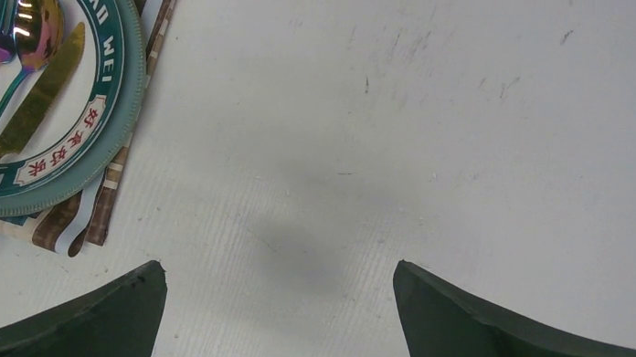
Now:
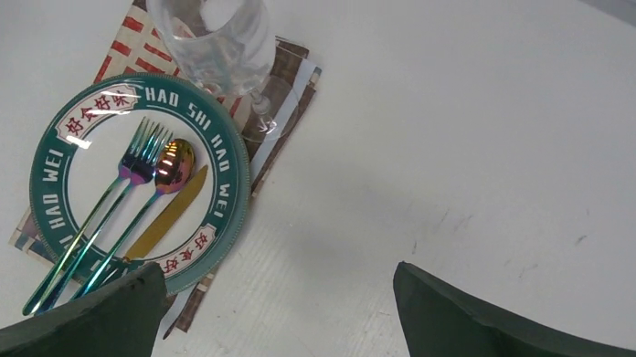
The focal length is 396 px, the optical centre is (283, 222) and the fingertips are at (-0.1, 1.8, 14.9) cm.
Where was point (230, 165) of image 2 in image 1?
[109, 11]
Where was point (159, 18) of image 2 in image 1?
out of view
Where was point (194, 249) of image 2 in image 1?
[84, 130]
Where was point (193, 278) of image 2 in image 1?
[92, 170]
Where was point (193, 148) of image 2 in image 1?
[59, 1]
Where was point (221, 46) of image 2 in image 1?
out of view
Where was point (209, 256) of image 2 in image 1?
[105, 133]
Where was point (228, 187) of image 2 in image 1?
[112, 41]
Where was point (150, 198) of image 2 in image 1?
[14, 79]
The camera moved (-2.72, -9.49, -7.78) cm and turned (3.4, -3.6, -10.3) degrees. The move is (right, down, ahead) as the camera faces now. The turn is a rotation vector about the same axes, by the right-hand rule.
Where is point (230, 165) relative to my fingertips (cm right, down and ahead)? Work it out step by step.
Same point in image 1: (109, 11)
Lens distortion: small
With the camera's turn undone = (109, 11) rotated by (-3.4, 3.6, 10.3) degrees = (179, 21)
Shift in y = 21 − 165 = -144 px
Pixels from centre = 21 − 222 = -201 px
Depth = (focal length × move down − pixels from centre × move ahead) ÷ shift = (396 × (-9.49) − (-201) × (-7.78)) ÷ (-144) = (-3758.04 − 1563.78) ÷ (-144) = -5321.82 ÷ (-144) = 37.0 cm
Right of the camera = (x − centre x) × depth ÷ focal length = (230 − 283) × 37.0 ÷ 396 = -5.0 cm
Down from the camera = (y − centre y) × depth ÷ focal length = (165 − 222) × 37.0 ÷ 396 = -5.3 cm
From the fingertips = (right, down, depth) − fingertips = (-5.0, -5.3, 37.0) − (-0.1, 1.8, 14.9) = (-4.9, -7.1, 22.1) cm
If I closed now, would that point be between the fingertips? no
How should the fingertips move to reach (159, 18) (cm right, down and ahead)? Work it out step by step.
Same point in image 1: out of view, so can't triangulate
Estimated depth ≈ 22.1 cm
Right of the camera = (x − centre x) × depth ÷ focal length = (159 − 283) × 22.1 ÷ 396 = -6.9 cm
Down from the camera = (y − centre y) × depth ÷ focal length = (18 − 222) × 22.1 ÷ 396 = -11.4 cm
From the fingertips = (right, down, depth) − fingertips = (-6.9, -11.4, 22.1) − (-0.1, 1.8, 14.9) = (-6.8, -13.2, 7.2) cm
If I closed now, would that point be between the fingertips? no
